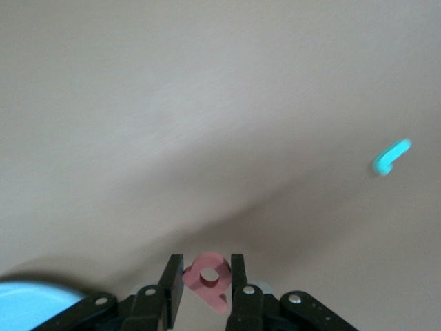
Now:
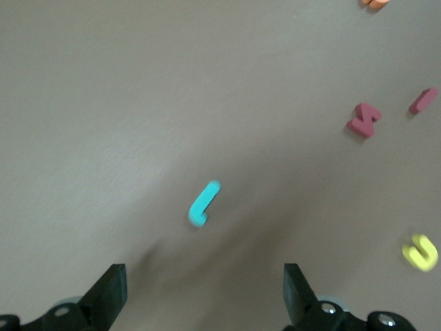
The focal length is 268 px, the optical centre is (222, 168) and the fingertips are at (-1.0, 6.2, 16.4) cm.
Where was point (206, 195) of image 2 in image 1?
[399, 149]
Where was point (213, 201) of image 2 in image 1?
[401, 156]
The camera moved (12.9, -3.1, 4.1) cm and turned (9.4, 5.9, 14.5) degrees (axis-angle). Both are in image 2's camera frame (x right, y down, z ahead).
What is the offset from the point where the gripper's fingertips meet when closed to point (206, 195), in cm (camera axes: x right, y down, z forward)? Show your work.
Same point in image 1: (399, 149)
Lens distortion: small
With the camera's turn undone = (399, 149) rotated by (-9.4, -5.9, -14.5) degrees = (356, 155)
Parallax in x = 356 - 206 = 150 px
Pixels from centre = 356 - 222 = 134 px
Depth = (focal length × move right - pixels from centre × move ahead) / parallax = (268 × 12.9 - 134 × 4.1) / 150 = (3457.2 - 549.4) / 150 = 2907.8 / 150 = 19.4 cm
Right of the camera = (x - centre x) × depth / focal length = (206 - 222) × 19.4 / 268 = -1.2 cm
Down from the camera = (y - centre y) × depth / focal length = (195 - 168) × 19.4 / 268 = 2.0 cm
Offset = (right, down, depth) - fingertips = (-1.2, 2.0, 19.4) - (-1.0, 6.2, 16.4) = (-0.2, -4.2, 3.0) cm
If I closed now, would that point be between the fingertips? no
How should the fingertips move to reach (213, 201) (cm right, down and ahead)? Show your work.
Same point in image 1: (401, 156)
Lens distortion: small
With the camera's turn undone = (401, 156) rotated by (-9.4, -5.9, -14.5) degrees = (360, 161)
Parallax in x = 360 - 213 = 147 px
Pixels from centre = 360 - 222 = 138 px
Depth = (focal length × move right - pixels from centre × move ahead) / parallax = (268 × 12.9 - 138 × 4.1) / 147 = (3457.2 - 565.8) / 147 = 2891.4 / 147 = 19.7 cm
Right of the camera = (x - centre x) × depth / focal length = (213 - 222) × 19.7 / 268 = -0.7 cm
Down from the camera = (y - centre y) × depth / focal length = (201 - 168) × 19.7 / 268 = 2.4 cm
Offset = (right, down, depth) - fingertips = (-0.7, 2.4, 19.7) - (-1.0, 6.2, 16.4) = (0.3, -3.8, 3.3) cm
If I closed now, would that point be between the fingertips? no
